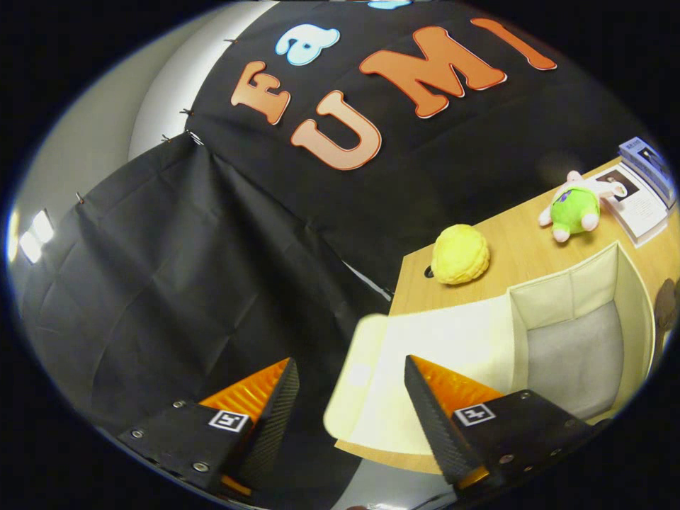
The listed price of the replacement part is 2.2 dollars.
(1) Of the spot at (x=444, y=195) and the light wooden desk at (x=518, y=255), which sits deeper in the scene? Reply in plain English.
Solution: It would be the spot at (x=444, y=195).
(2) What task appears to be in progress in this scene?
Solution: Possibly picking up plush toys with a gripper
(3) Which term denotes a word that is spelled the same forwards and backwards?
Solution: Palindrome
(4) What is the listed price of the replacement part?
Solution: 2.2 dollars
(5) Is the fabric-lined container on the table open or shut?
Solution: Open
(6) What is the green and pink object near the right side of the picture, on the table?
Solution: A plush toy
